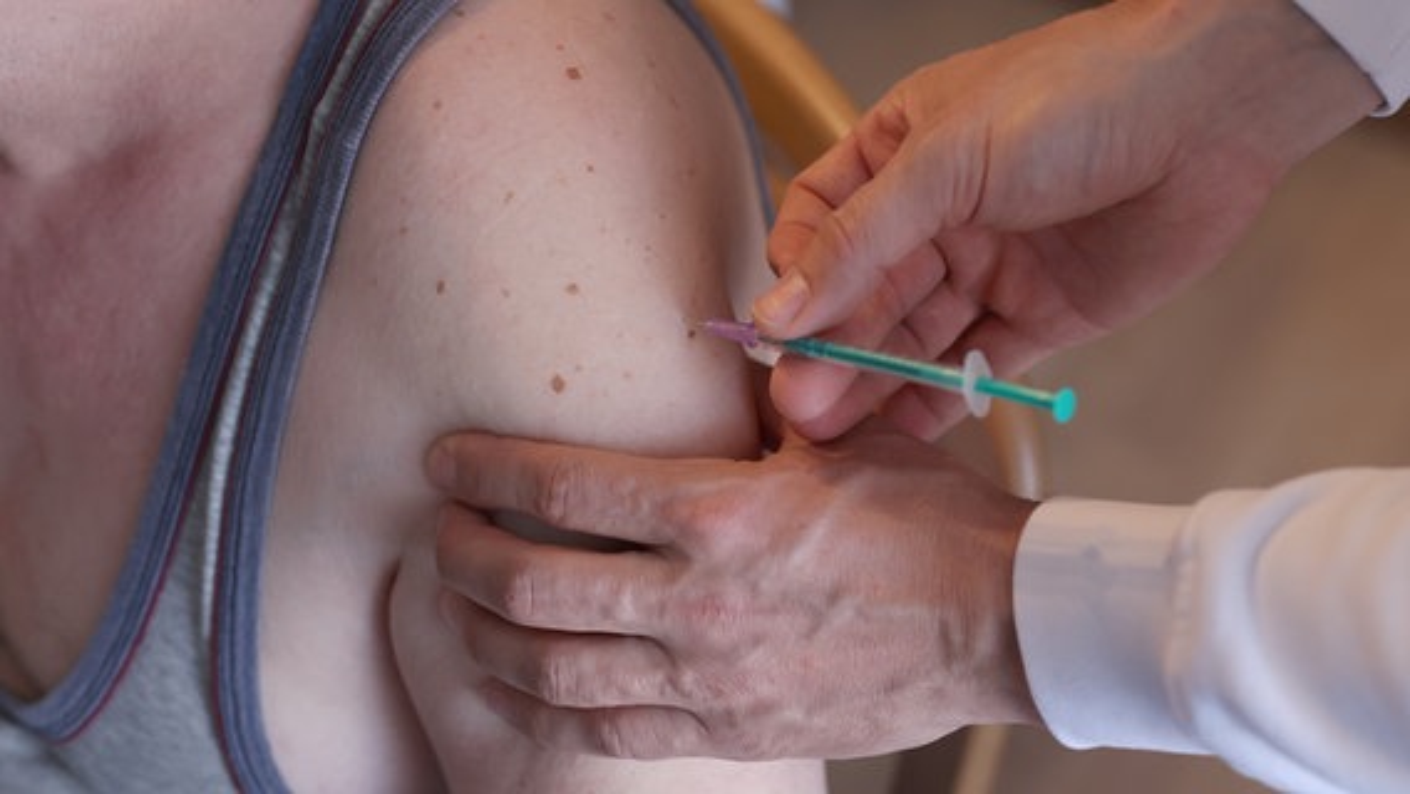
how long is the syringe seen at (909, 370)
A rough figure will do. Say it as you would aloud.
Ten centimetres
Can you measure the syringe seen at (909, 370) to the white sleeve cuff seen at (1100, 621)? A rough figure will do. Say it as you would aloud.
Nine centimetres
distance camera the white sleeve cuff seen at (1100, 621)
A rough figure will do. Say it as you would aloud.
Sixty-six centimetres
